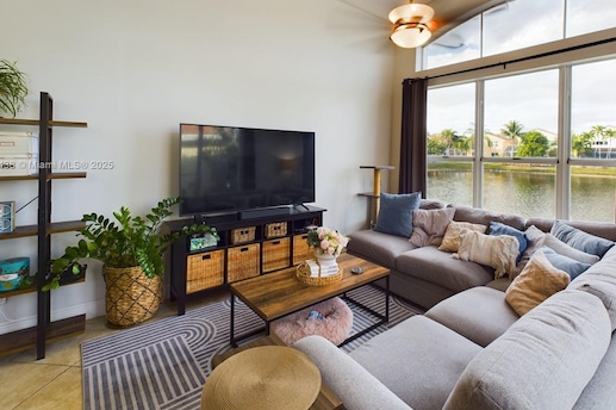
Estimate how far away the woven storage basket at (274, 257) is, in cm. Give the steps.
Endpoints: (276, 238), (276, 270)
Actual size: about 31.6 cm
Apparent size = 270 - 238 = 32 px
Focal length: about 300 px
Distance = focal length * actual size / apparent size = 300 * 31.6 / 32 = 296.2 cm
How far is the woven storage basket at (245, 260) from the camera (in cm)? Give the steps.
Endpoints: (243, 245), (243, 279)
Actual size: about 32.2 cm
Apparent size = 279 - 245 = 34 px
Distance = focal length * actual size / apparent size = 300 * 32.2 / 34 = 284.1 cm
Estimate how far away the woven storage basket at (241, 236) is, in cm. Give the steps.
Endpoints: (230, 237), (255, 234)
Actual size: about 23.4 cm
Apparent size = sqrt((255 - 230)^2 + (237 - 234)^2) = 25 px
Distance = focal length * actual size / apparent size = 300 * 23.4 / 25 = 280.8 cm
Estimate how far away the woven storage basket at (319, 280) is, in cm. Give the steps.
Endpoints: (295, 271), (341, 278)
Actual size: about 32.9 cm
Apparent size = sqrt((341 - 295)^2 + (278 - 271)^2) = 47 px
Distance = focal length * actual size / apparent size = 300 * 32.9 / 47 = 210.0 cm
